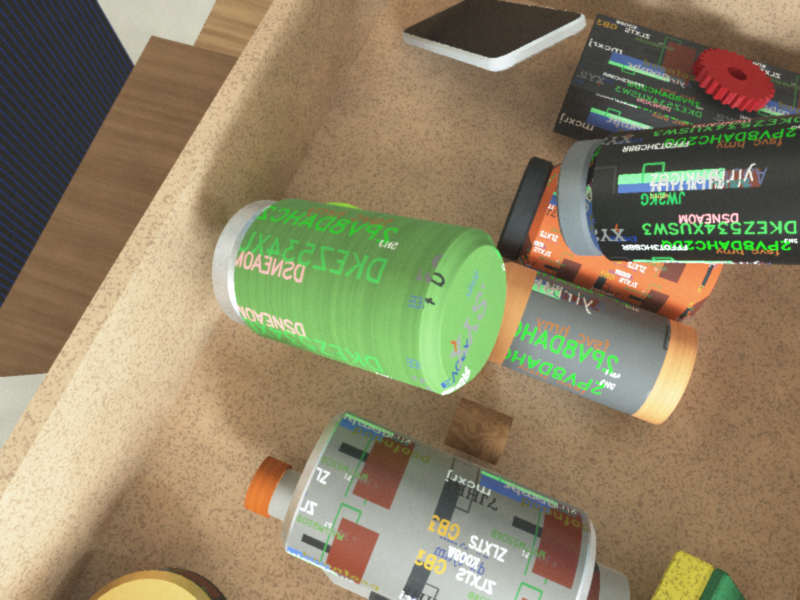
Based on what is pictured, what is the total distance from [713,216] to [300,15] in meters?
0.251

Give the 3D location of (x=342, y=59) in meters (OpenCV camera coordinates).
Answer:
(-0.041, -0.173, 0.463)

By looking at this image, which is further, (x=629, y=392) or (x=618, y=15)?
(x=618, y=15)

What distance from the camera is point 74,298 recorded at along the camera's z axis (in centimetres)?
42.9

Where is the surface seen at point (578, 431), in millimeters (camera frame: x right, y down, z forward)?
(109, 80, 394)

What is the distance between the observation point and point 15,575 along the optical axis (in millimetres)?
302

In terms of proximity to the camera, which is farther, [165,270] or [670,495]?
[670,495]

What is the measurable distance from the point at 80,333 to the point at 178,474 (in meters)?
0.129

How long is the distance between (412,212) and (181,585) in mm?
266

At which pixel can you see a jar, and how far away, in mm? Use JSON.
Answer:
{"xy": [364, 288], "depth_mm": 260}

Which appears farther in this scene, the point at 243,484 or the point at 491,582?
the point at 243,484

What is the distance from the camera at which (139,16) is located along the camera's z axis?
1.369 metres

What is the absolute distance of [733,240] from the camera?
27.8 centimetres

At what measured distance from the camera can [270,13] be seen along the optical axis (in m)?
0.358

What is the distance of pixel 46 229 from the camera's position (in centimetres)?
44.7

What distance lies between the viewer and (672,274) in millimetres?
362

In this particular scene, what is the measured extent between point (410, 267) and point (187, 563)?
0.779ft

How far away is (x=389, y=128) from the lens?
0.470 m
